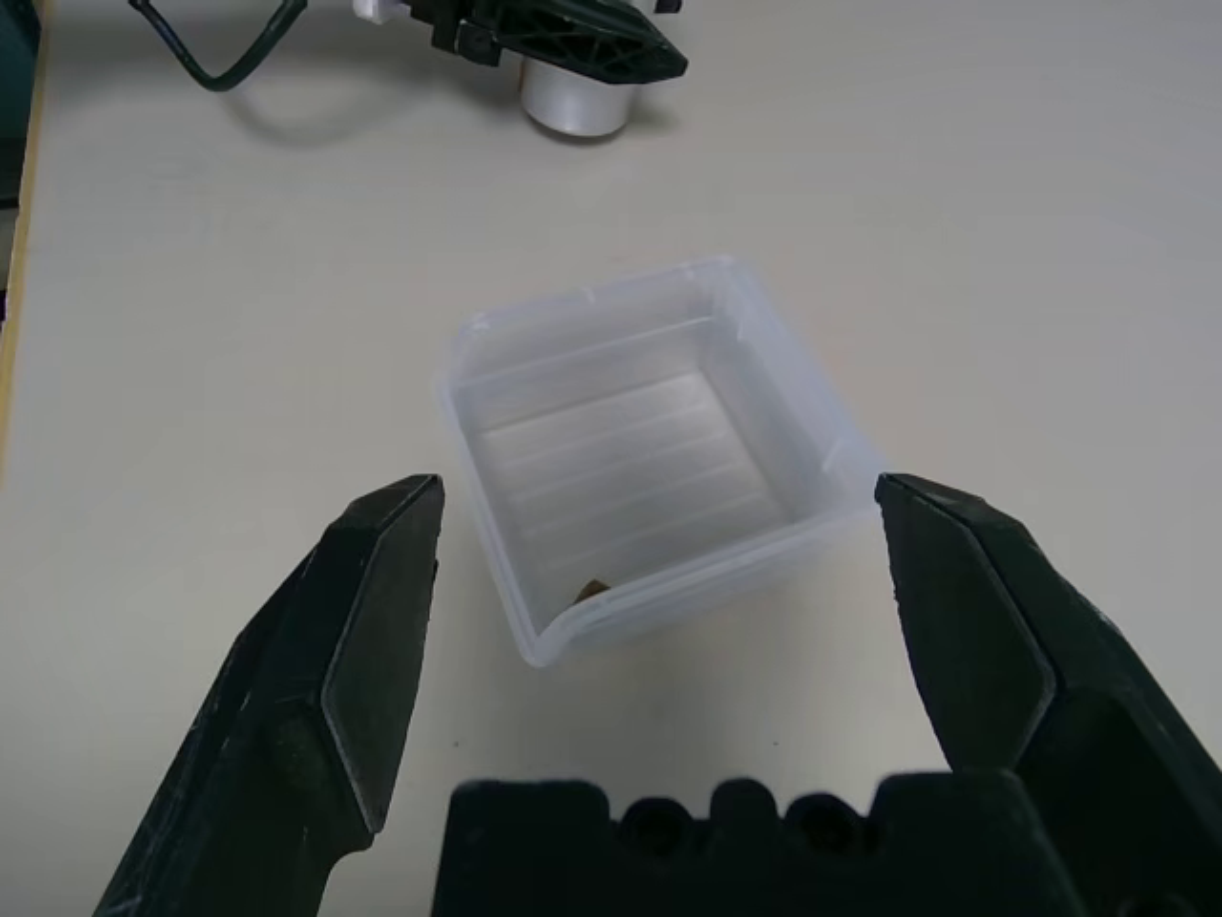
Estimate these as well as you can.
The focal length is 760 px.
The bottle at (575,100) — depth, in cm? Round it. The depth is 32 centimetres.
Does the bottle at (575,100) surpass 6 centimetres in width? no
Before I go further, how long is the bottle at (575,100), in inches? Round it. My estimate is 2 inches.
